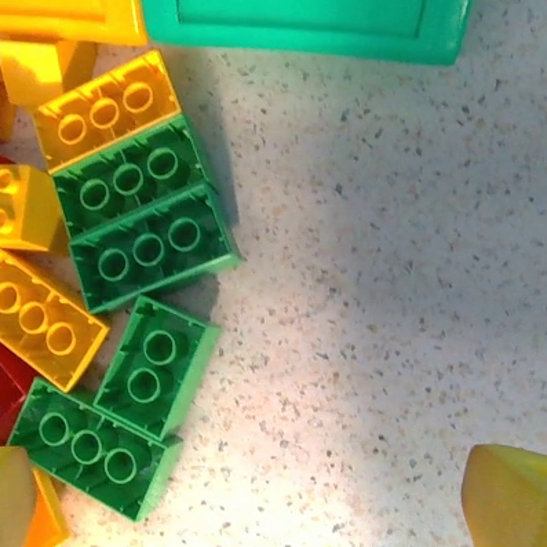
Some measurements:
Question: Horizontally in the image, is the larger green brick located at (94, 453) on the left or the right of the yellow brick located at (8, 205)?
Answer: Right

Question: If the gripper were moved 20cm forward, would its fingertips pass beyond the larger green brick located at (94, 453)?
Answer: Yes

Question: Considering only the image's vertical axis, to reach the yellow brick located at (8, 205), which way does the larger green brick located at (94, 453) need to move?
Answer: Up

